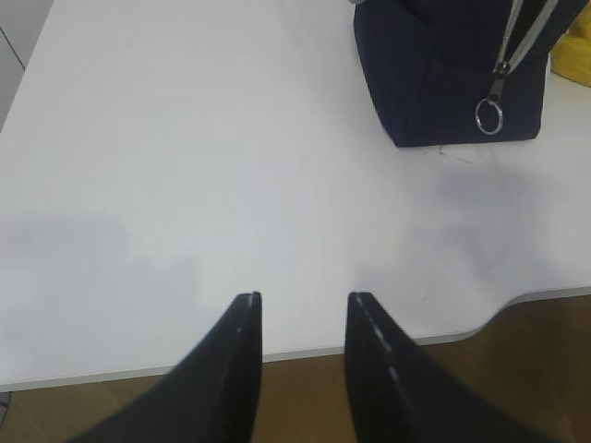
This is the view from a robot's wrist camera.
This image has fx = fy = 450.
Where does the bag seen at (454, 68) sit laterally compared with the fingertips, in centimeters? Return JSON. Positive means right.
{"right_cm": 12.3}

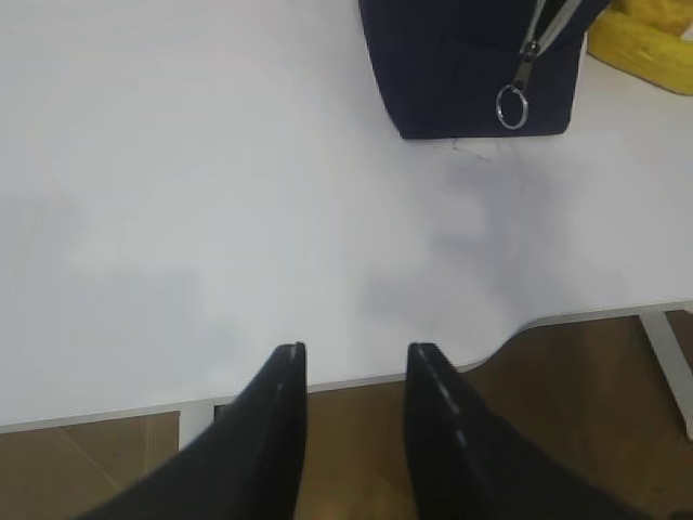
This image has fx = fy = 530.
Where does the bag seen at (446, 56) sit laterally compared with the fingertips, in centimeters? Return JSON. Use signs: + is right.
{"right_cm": 6.2}

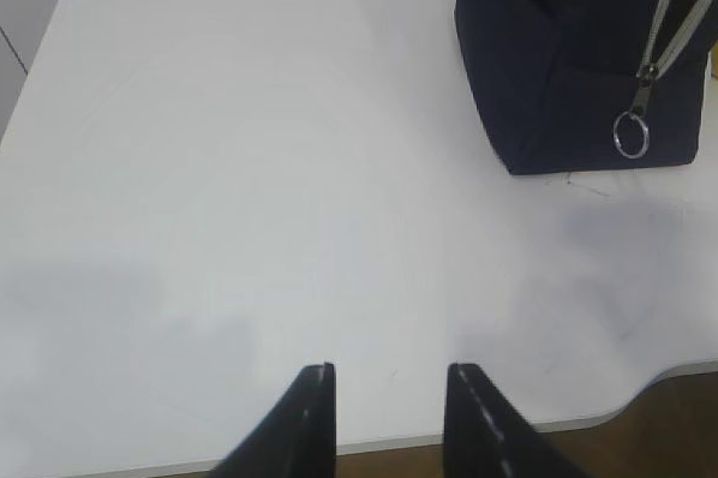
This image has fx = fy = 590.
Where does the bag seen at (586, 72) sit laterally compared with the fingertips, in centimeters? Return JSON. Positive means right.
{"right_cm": 12.3}

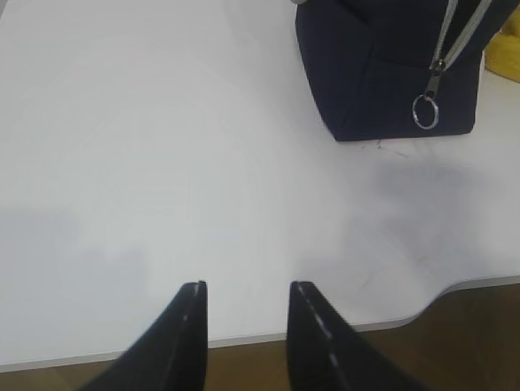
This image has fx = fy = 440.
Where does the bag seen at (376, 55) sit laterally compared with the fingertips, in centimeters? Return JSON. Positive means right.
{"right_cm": 10.8}

